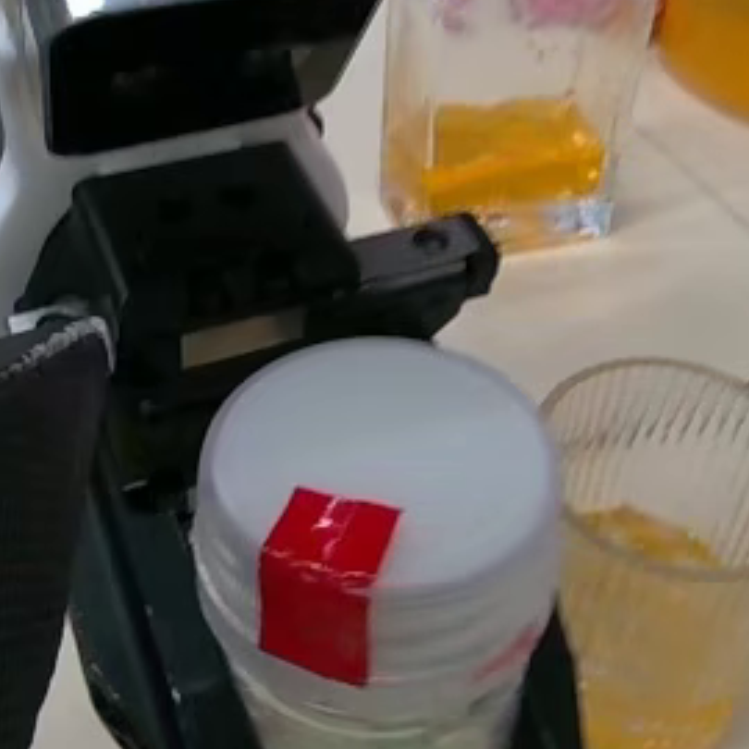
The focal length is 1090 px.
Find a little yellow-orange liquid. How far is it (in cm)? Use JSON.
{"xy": [658, 717], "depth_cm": 25.6}
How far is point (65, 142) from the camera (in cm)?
14.1
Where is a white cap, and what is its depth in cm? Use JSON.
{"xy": [381, 486], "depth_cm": 10.3}
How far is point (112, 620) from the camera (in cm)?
13.6
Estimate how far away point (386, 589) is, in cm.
9.4
